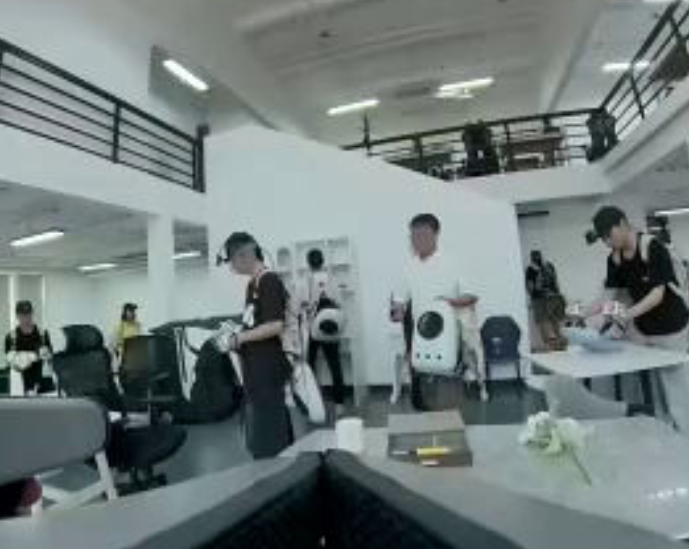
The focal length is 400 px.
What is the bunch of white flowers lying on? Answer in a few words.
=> on the table in front
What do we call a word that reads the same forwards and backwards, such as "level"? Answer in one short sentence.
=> It is called a palindrome.
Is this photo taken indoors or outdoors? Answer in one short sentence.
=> The photo is taken indoors.
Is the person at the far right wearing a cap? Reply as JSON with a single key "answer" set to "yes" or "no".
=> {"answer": "yes"}
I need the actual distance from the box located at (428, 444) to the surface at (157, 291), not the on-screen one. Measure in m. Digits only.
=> 4.16
